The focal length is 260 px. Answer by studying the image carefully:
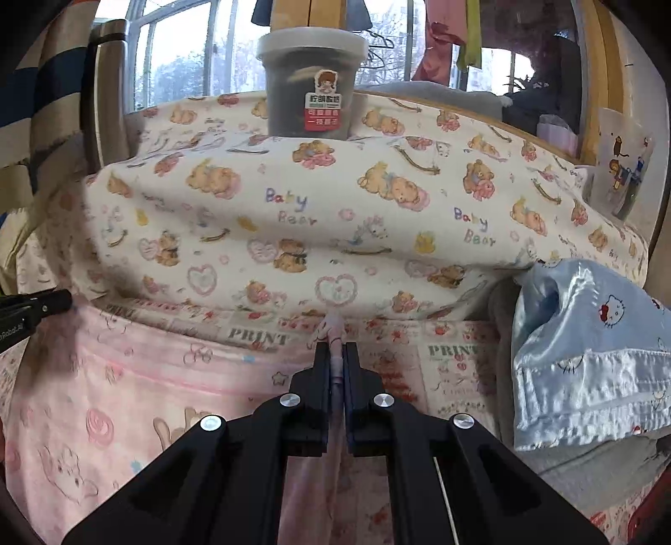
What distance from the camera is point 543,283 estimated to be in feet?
0.458

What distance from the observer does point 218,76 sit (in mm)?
1087

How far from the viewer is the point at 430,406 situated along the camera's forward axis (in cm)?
16.7

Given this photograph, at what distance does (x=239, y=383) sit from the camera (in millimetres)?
157

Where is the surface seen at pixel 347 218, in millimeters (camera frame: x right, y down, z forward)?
(8, -43, 169)

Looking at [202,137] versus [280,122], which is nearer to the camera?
[280,122]

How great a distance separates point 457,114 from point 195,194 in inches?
11.62

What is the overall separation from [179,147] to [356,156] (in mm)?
205

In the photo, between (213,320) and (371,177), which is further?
(213,320)

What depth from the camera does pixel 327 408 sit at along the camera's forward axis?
7.2 centimetres

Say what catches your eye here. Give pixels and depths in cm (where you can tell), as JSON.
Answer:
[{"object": "Baby Bear pillow", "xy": [336, 210], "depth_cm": 16.7}, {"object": "bed", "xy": [457, 369], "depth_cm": 19.4}, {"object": "pink pants", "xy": [126, 411]}]

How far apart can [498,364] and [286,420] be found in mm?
180

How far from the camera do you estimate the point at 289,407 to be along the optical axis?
0.071m

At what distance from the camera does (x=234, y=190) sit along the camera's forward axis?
169mm

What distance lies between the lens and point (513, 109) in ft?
1.174

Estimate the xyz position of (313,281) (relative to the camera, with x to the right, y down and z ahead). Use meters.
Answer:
(-0.019, -0.002, 0.223)

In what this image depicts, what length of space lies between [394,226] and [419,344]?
4.39 inches

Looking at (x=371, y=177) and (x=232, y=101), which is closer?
(x=371, y=177)
